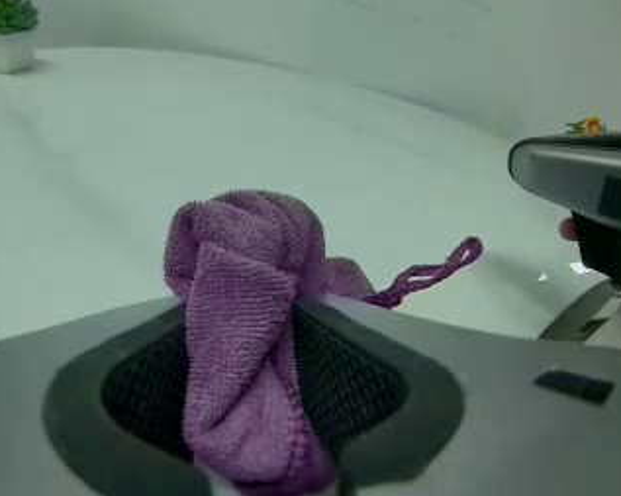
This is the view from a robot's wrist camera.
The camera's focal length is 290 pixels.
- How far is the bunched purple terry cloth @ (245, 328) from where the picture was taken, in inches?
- 3.4 inches.
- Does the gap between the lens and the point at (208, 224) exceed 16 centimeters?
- No.
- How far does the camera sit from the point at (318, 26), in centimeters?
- 46.3 centimeters.
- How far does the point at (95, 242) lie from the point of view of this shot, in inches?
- 5.1 inches.
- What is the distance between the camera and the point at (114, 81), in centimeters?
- 24.8 centimeters.
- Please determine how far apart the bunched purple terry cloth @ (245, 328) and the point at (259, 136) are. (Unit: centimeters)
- 22.5 centimeters.
